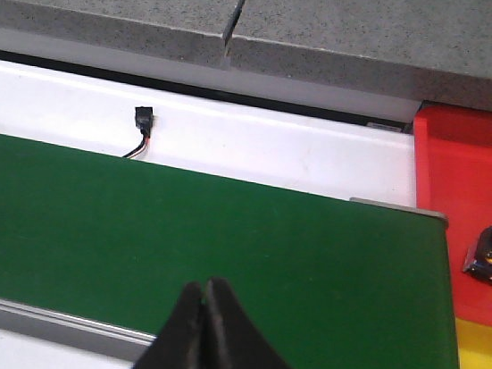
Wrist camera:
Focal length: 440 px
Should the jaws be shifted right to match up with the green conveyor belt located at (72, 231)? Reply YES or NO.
NO
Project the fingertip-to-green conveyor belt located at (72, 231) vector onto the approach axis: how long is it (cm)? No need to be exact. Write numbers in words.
twenty-one centimetres
